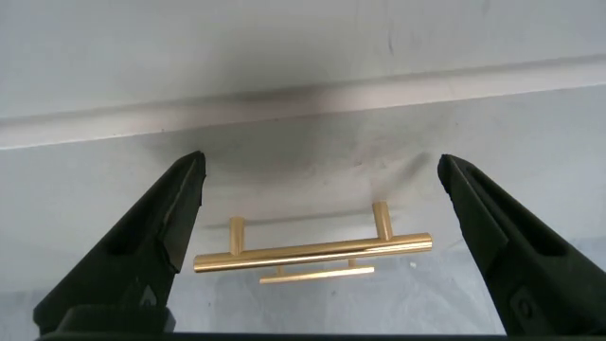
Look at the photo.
From the lens, the surface at (344, 290) is about 25.1 inches away.
The range from the camera to the surface at (410, 264) is 25.3 inches.
From the surface at (189, 311) to the surface at (462, 261) it is 22.5 inches.
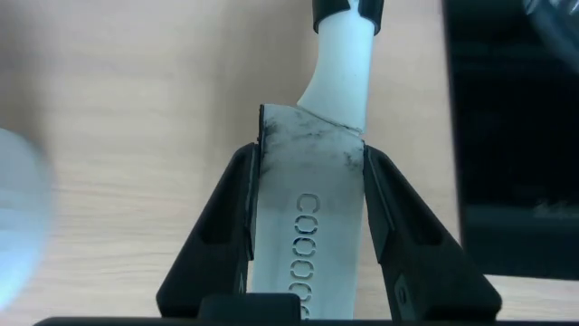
From the lens, the surface at (214, 129) is about 10.8 inches away.
The range from the camera to the surface at (529, 255) is 10.0 inches.
From the surface at (214, 129) to the surface at (529, 255) it is 11.7 inches.
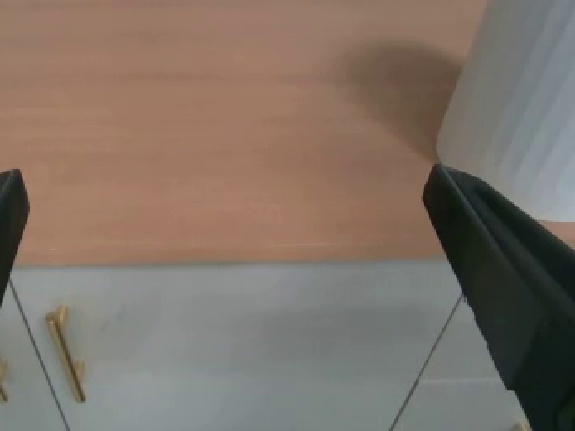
From the lens, the surface at (78, 239) is about 16.3 inches away.
The range from the camera to the surface at (406, 244) is 18.0 inches.
From the surface at (390, 249) to the surface at (428, 55) it is 13.8 inches.
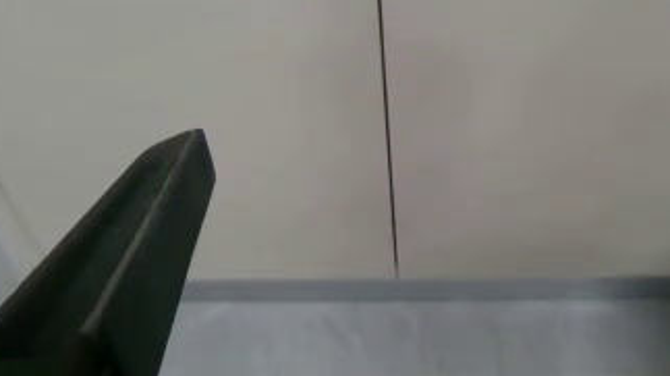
From the lens, the surface at (266, 335) is about 37.5 inches away.
The range from the camera to the cabinet doors at (583, 5) is 21.6 inches.
From the surface at (401, 289) to the cabinet doors at (583, 5) it is 20.2 inches.
